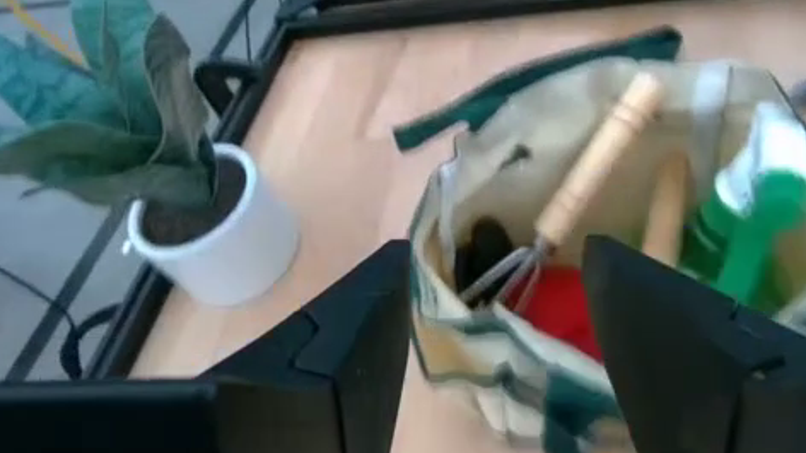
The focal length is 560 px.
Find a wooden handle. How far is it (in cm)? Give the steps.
Pixel: (632, 111)
Endpoints: (542, 237), (655, 80)
Size in pixels = √((655 − 542)² + (237 − 80)²) = 193 px
Physical size ≈ 9.3 cm
Depth = focal length × physical size / size in pixels = 560 × 9.3 / 193 = 27.0 cm
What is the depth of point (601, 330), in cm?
9.6
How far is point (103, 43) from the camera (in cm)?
28.8
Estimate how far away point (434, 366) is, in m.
0.224
